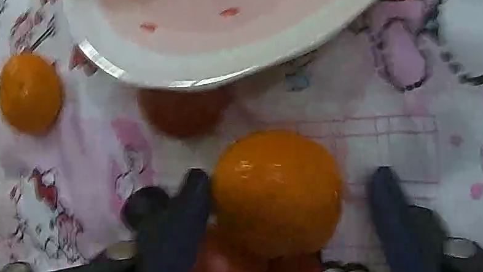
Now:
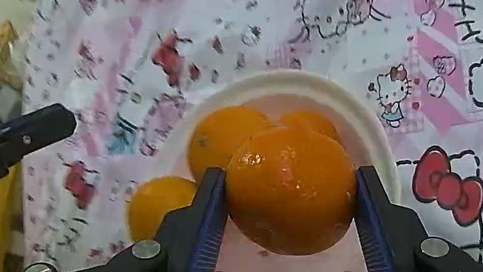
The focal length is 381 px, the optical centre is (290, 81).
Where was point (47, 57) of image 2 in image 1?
out of view
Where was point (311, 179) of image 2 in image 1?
moved
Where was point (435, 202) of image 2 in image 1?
out of view
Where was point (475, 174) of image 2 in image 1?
out of view
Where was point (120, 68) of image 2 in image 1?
out of view
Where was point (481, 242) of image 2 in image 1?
out of view
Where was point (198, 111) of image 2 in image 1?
out of view
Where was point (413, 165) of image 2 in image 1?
out of view
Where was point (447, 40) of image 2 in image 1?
out of view
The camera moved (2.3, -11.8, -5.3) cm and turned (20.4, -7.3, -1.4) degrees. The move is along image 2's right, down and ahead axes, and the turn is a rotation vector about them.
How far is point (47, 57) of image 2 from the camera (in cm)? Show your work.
Same point in image 1: out of view, so can't triangulate
Depth ≈ 42.9 cm
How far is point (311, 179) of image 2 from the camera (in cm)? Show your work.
Same point in image 1: it moved, so can't triangulate
Depth ≈ 10.4 cm
